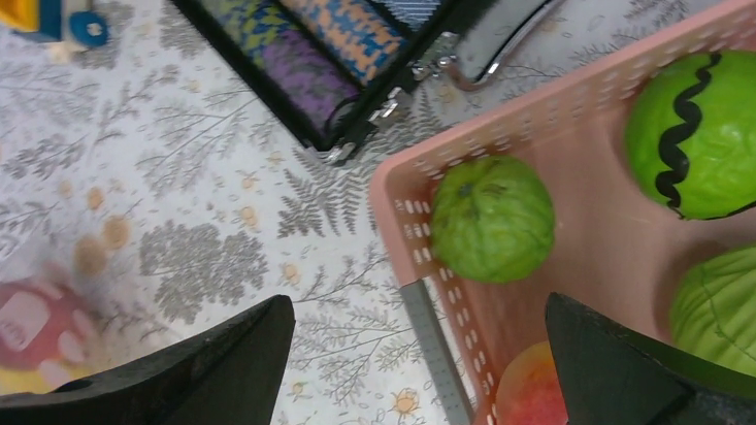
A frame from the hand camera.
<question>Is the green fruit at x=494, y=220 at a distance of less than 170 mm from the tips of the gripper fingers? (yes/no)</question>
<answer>Yes</answer>
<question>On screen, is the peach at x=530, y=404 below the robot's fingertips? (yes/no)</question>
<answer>Yes.</answer>
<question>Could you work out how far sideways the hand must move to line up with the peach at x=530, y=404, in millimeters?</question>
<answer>It's 57 mm right.</answer>
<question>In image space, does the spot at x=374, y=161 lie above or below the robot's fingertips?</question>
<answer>In the photo, the spot at x=374, y=161 is above the robot's fingertips.</answer>
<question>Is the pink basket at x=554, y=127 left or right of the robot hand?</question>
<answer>Right!</answer>
